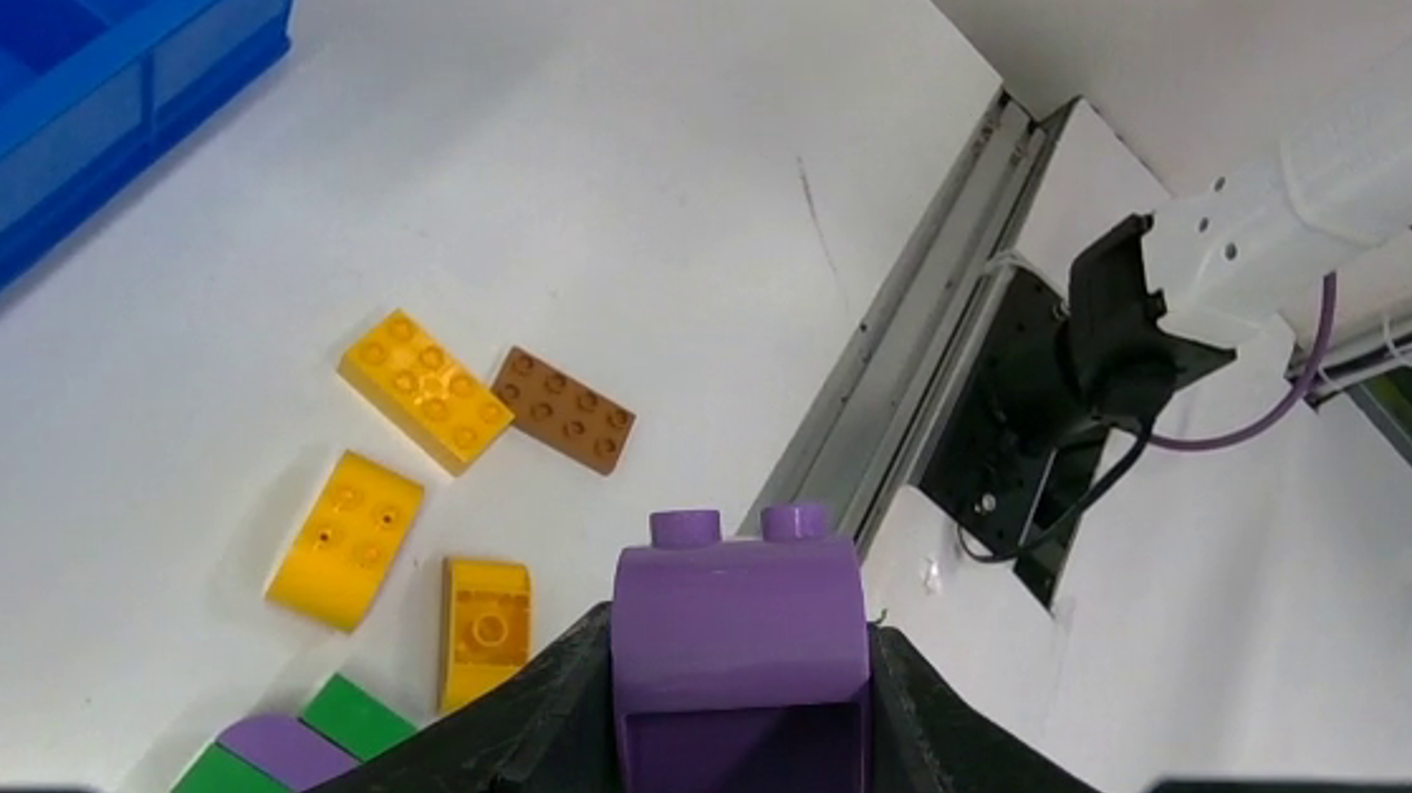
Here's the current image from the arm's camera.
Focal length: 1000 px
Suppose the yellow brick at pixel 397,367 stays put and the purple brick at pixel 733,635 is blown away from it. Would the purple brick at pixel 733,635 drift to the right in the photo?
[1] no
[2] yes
[2] yes

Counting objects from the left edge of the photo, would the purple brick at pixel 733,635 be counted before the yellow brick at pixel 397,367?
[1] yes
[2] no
[2] no

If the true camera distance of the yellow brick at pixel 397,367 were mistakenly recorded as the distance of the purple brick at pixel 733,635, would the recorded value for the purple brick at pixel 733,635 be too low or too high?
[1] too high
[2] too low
[1] too high

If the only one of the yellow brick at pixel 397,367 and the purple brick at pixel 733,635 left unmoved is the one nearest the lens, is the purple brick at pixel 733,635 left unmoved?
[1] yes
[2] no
[1] yes

